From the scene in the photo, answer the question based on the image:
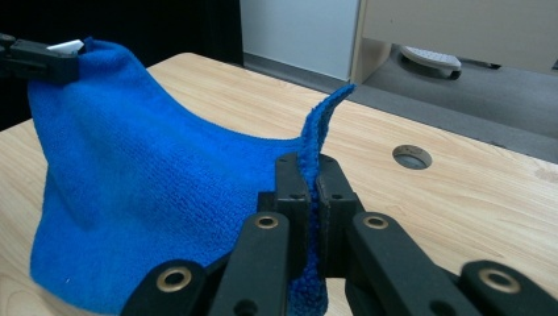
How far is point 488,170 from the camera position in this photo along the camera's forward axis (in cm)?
35.7

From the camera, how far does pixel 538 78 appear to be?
167.7 cm

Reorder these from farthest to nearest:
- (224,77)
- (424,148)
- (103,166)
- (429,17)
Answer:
(429,17) → (224,77) → (424,148) → (103,166)

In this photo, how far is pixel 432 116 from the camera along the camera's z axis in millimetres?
1433

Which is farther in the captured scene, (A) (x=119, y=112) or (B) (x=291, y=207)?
(A) (x=119, y=112)

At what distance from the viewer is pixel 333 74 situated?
1.637m

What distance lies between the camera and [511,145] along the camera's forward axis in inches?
49.52

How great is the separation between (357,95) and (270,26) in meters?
0.659

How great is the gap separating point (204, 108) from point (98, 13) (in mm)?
876

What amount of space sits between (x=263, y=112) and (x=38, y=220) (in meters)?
0.322

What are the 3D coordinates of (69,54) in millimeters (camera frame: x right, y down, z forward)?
(-165, -81, 224)

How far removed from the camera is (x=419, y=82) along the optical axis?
5.539ft

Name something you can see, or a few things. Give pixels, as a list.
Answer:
- towel (145,198)

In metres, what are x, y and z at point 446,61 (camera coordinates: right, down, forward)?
(0.994, -0.570, 1.678)

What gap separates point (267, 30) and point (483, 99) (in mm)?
1270

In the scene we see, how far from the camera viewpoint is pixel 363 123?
0.439m

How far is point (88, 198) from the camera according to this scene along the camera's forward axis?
0.216 m

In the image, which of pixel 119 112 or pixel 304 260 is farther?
pixel 119 112
